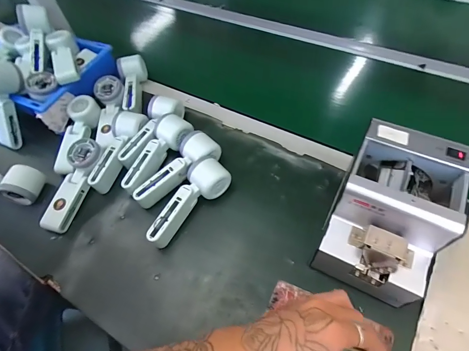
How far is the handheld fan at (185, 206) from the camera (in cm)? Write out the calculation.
Opposite edges: (222, 165), (148, 240)
Real span ≈ 17.2 cm
Span in the image = √((222 - 148)² + (240 - 165)²) = 105 px
Focal length ≈ 290 px
Distance from the camera = focal length · real span / span in the image = 290 · 17.2 / 105 = 47.5 cm
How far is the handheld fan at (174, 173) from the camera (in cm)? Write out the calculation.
Opposite edges: (212, 139), (145, 209)
Real span ≈ 16.8 cm
Span in the image = √((212 - 145)² + (209 - 139)²) = 97 px
Distance from the camera = focal length · real span / span in the image = 290 · 16.8 / 97 = 50.2 cm
